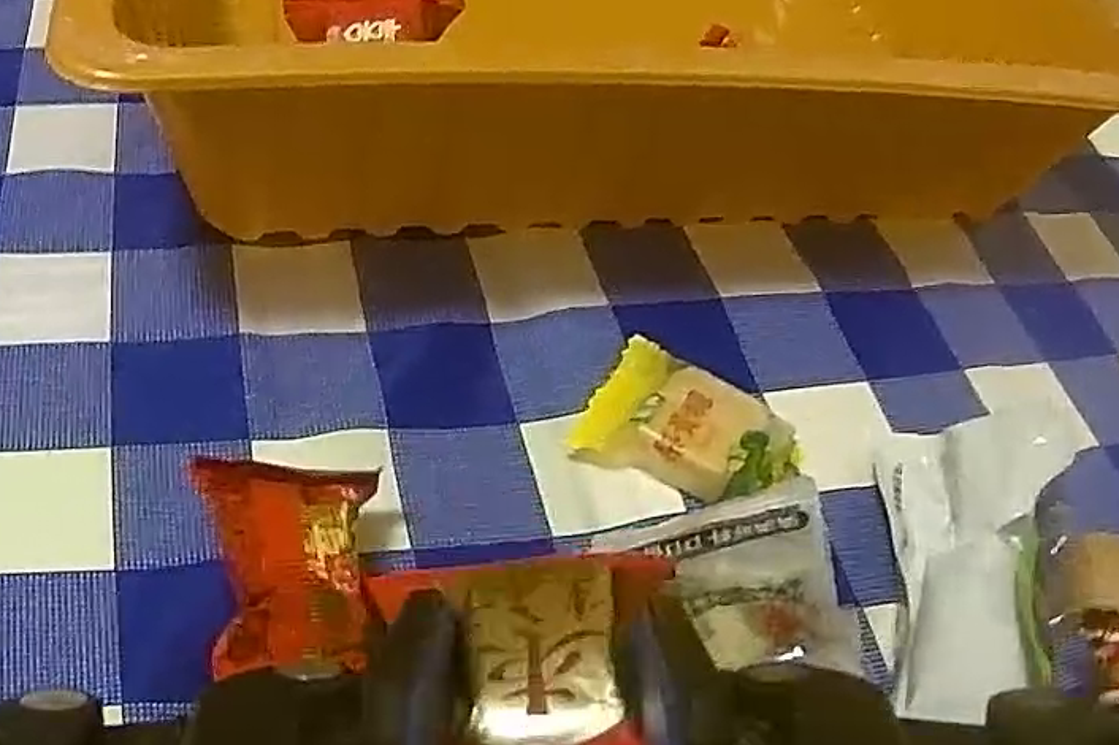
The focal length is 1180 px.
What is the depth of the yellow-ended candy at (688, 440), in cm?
24.9
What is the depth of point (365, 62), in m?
0.21
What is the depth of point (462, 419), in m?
0.24
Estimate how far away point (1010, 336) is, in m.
0.29
